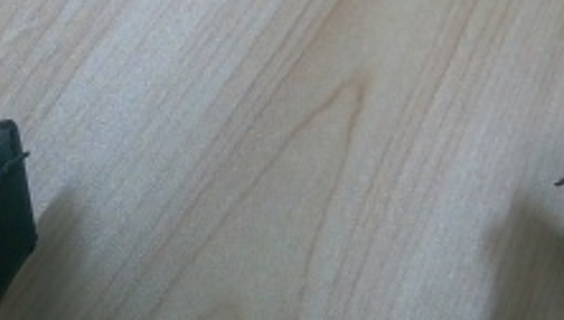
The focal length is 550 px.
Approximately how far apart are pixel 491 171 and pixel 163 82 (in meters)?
0.065

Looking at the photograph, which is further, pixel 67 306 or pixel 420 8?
pixel 420 8

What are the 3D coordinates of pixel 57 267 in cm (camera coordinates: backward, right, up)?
(-9.4, -3.9, -1.9)

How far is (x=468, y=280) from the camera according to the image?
0.097 meters

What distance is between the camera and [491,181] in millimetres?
104

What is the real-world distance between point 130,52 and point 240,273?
0.050 m

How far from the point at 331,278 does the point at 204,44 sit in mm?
52

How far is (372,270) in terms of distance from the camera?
9.7 cm

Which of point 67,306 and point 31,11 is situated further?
point 31,11

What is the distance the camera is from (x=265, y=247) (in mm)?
97

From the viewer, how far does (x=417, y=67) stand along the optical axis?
0.112 meters

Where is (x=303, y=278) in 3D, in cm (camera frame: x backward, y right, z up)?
(-9.6, 0.4, -2.0)

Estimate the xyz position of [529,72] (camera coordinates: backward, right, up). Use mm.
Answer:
(-113, 50, 18)

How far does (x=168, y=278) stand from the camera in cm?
9.4

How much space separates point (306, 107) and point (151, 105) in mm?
30

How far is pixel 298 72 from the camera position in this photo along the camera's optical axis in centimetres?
11.0

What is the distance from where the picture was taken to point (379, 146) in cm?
10.5

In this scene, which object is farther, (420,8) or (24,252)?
(420,8)

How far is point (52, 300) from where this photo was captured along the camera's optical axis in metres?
0.092
